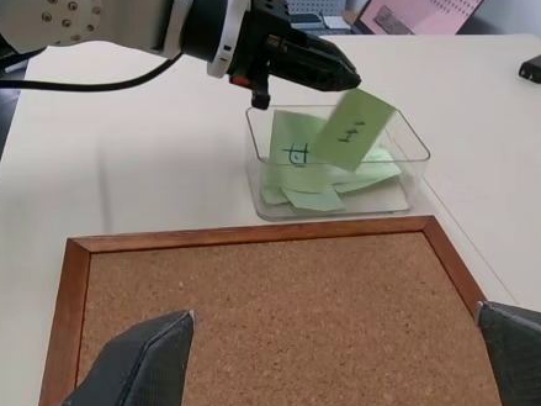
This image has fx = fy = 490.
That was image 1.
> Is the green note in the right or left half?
right
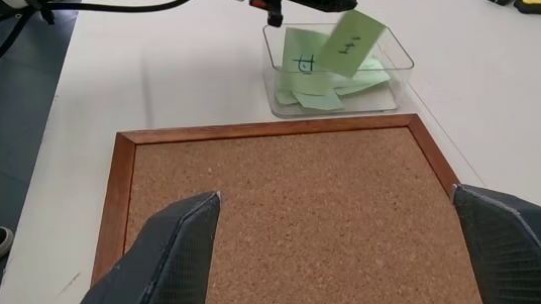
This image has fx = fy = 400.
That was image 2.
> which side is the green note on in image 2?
right
